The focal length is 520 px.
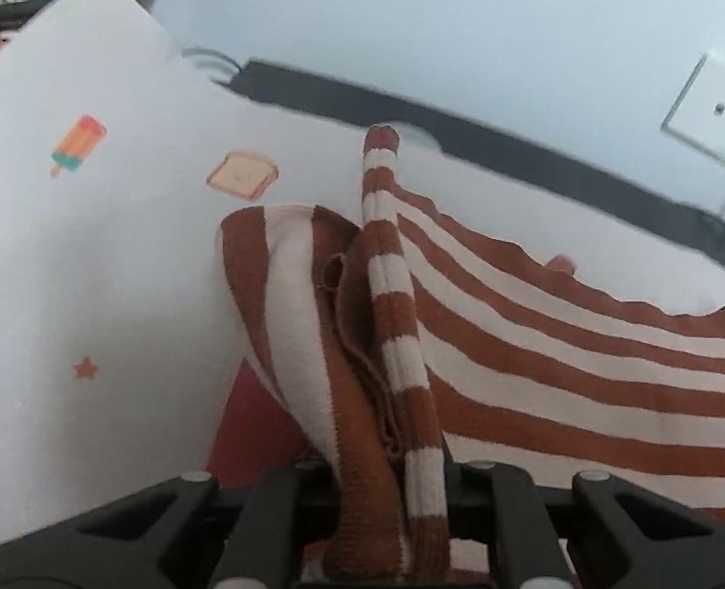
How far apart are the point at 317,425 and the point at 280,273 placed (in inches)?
1.89

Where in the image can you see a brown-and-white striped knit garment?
(602, 364)

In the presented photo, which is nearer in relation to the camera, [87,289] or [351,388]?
[351,388]

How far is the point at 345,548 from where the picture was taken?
93mm

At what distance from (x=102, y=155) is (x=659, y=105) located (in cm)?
47.4

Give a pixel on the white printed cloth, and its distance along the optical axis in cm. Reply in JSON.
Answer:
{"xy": [42, 294], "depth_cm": 23.1}

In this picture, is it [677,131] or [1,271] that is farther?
[677,131]

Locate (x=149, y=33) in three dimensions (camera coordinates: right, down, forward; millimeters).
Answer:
(-160, -194, 331)

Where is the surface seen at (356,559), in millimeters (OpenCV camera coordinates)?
(-2, 51, 92)

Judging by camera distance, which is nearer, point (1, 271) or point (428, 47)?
point (1, 271)

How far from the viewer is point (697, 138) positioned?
1.411ft

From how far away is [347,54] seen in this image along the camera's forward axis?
445 millimetres

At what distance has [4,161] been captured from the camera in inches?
9.98

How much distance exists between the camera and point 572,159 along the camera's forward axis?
18.17 inches

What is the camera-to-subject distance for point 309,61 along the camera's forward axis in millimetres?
454

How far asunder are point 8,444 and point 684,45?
56.7 cm

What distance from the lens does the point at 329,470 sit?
0.10 m

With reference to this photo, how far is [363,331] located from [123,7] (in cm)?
33.8

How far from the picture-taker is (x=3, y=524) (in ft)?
0.53
